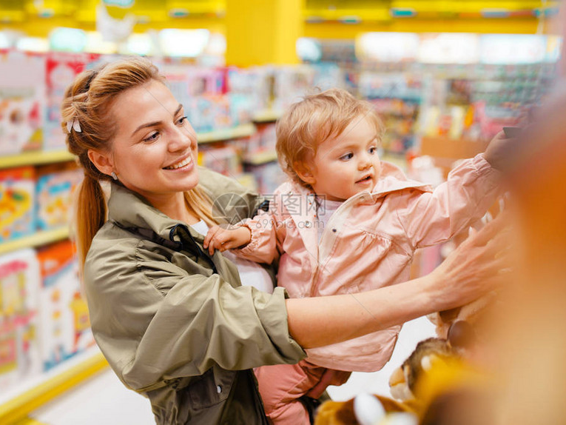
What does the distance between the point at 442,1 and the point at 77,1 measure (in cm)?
743

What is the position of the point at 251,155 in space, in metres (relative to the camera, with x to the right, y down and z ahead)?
(-0.25, -0.45, 3.99)

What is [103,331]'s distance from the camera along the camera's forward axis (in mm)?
907

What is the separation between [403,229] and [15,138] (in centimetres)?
193

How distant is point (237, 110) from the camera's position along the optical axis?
11.2 feet

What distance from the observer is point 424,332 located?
0.69m

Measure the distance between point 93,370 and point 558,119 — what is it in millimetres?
2794

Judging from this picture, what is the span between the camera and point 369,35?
31.4 ft

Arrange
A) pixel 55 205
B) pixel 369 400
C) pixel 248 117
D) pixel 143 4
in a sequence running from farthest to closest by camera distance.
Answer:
pixel 143 4 → pixel 248 117 → pixel 55 205 → pixel 369 400

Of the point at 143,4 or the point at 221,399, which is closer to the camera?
the point at 221,399

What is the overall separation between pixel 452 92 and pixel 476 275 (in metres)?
4.20

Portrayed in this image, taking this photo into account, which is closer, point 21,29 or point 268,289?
point 268,289

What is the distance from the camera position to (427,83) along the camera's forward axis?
206 inches

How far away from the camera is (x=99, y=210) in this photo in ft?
3.68

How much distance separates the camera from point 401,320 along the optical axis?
28.2 inches

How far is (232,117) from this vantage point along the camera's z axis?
3393 millimetres

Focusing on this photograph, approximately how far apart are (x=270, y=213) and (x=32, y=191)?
173cm

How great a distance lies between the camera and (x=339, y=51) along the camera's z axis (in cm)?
911

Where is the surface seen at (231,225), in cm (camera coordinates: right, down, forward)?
(-10, 2, 98)

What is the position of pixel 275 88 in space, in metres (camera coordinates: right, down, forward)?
(-0.06, -1.00, 4.11)

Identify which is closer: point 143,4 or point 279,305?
point 279,305

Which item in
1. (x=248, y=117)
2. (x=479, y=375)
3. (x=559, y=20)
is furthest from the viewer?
(x=248, y=117)

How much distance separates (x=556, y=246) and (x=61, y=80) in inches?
90.5
